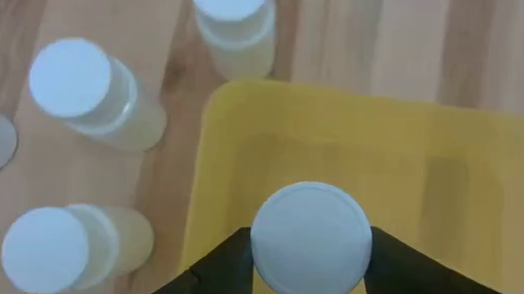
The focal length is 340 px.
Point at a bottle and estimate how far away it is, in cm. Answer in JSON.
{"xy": [85, 89], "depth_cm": 14.1}
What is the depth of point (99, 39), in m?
0.218
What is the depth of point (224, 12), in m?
0.144
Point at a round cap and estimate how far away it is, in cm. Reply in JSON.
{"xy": [310, 233], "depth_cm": 9.6}
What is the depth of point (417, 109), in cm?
21.3
